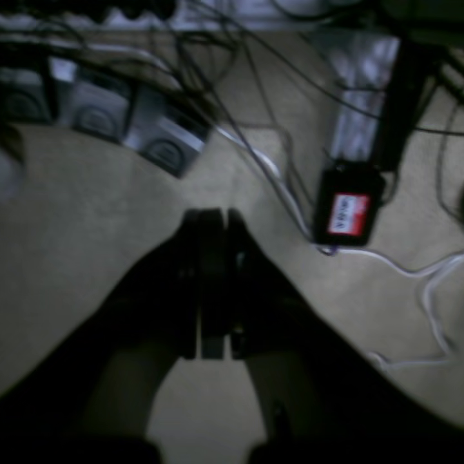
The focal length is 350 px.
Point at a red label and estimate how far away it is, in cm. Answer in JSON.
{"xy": [347, 211], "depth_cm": 59.4}
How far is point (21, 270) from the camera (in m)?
0.79
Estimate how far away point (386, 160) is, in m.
0.55
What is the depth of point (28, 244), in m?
0.75
